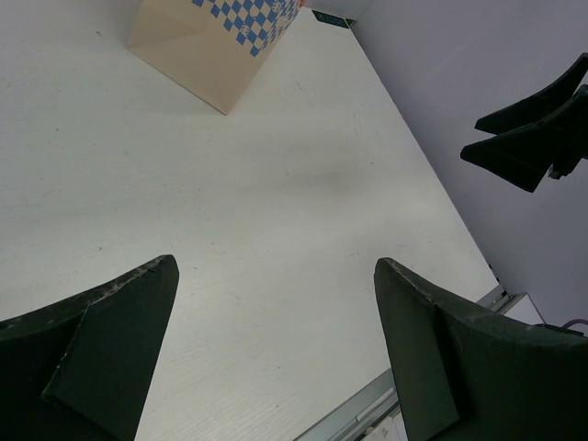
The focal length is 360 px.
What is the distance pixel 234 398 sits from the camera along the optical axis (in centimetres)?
35.4

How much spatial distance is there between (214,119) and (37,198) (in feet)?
0.799

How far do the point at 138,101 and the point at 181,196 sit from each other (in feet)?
0.448

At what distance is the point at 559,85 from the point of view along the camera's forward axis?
0.381 meters

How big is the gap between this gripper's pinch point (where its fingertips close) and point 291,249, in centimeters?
32.4

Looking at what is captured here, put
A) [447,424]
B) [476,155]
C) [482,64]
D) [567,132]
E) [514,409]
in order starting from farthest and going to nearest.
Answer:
[482,64], [476,155], [567,132], [447,424], [514,409]

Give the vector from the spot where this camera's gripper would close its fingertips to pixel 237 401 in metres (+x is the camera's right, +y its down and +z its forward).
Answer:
(-0.044, 0.158, 0.205)

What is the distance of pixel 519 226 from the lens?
2.345 ft

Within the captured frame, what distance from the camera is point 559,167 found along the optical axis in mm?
355

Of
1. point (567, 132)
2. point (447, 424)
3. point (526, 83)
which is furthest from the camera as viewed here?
point (526, 83)

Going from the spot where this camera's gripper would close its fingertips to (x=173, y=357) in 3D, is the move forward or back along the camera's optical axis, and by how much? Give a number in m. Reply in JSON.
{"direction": "forward", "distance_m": 0.191}

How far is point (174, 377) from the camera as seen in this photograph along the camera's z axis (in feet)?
1.096

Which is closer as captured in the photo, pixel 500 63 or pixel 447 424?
pixel 447 424

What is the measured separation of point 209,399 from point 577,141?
41.6cm

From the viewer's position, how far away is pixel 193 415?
32.8 cm

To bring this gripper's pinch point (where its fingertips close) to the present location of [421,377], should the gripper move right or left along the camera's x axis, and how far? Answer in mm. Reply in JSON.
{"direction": "right", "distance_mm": 42}

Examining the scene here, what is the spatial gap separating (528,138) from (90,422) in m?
0.395

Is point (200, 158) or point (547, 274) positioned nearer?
point (200, 158)

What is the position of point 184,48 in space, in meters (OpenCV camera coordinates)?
(-0.130, -0.221, 0.451)

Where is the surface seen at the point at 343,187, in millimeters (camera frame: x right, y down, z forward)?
(91, -58, 583)

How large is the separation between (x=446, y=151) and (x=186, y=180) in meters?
0.606

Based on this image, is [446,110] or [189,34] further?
[446,110]

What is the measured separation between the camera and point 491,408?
2.57 inches

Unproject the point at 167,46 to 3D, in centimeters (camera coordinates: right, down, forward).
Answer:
(-15.2, -22.6, 45.4)

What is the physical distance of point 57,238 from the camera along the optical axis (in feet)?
1.086

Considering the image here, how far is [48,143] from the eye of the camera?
14.27 inches

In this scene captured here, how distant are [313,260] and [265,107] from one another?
0.841ft
